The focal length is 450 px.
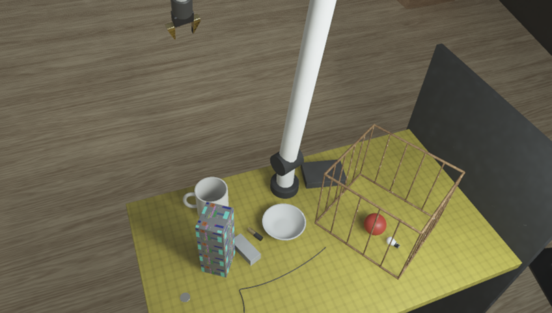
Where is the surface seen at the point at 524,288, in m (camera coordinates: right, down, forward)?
(1.156, 0.614, 2.073)

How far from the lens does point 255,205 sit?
132.5cm

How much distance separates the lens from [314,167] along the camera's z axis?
1404 mm

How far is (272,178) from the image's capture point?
135.1 cm

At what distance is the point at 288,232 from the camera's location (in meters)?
1.260

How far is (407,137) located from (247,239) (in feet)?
2.264

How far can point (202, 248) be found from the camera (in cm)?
108.1

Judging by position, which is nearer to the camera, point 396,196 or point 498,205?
point 498,205

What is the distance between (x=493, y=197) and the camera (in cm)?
127.4

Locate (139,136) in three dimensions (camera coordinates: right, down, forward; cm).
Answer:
(-80.6, -11.7, 263.1)

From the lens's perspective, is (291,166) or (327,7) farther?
(291,166)

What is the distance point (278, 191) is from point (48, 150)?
176.7cm

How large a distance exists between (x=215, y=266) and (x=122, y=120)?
183.4 cm

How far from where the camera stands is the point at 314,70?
986 mm

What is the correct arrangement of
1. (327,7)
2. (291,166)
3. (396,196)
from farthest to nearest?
1. (396,196)
2. (291,166)
3. (327,7)

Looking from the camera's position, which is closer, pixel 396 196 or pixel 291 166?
pixel 291 166

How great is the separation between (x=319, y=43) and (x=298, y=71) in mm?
95

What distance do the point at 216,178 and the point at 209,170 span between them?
1228mm

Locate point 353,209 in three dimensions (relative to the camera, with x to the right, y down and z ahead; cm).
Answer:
(23.2, 15.8, 133.0)

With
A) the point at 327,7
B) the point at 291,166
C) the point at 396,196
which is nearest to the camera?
the point at 327,7

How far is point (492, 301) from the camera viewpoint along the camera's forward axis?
4.553 ft

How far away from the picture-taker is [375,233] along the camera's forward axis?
1.241m

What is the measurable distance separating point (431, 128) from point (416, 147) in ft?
0.967
